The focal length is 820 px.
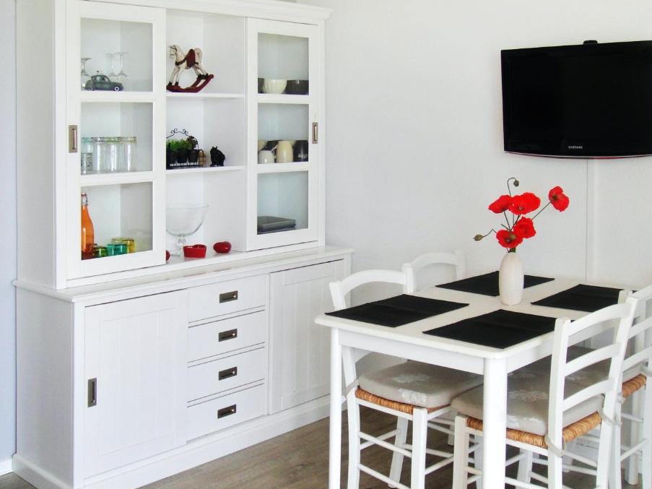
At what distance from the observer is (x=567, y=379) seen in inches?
116

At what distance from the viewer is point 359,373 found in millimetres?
4363

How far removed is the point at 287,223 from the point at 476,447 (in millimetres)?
1515

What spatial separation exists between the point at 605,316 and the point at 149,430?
1845 millimetres

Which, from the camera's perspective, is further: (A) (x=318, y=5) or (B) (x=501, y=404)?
(A) (x=318, y=5)

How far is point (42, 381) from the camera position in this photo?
3248 mm

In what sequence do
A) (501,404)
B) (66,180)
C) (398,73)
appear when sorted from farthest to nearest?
(398,73) > (66,180) > (501,404)

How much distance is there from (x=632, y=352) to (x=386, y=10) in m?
1.96

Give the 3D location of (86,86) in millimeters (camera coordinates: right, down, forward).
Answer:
(-934, -616, 3196)

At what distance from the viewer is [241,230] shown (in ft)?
12.7

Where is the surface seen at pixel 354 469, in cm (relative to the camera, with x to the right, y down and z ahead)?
(11, 83, 305)

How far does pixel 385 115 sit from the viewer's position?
4077 millimetres

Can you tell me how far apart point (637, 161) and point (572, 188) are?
0.29m

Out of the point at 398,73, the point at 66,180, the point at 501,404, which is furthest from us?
the point at 398,73

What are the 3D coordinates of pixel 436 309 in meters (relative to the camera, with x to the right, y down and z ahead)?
(0.40, 0.23, 2.96)

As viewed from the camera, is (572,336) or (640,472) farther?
(640,472)

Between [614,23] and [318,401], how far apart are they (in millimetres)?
2186

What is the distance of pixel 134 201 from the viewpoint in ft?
11.2

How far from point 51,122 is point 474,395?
184cm

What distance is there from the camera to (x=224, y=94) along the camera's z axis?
3732 mm

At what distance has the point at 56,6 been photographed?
3.03m

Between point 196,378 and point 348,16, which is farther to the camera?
point 348,16

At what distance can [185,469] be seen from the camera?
3.47 m
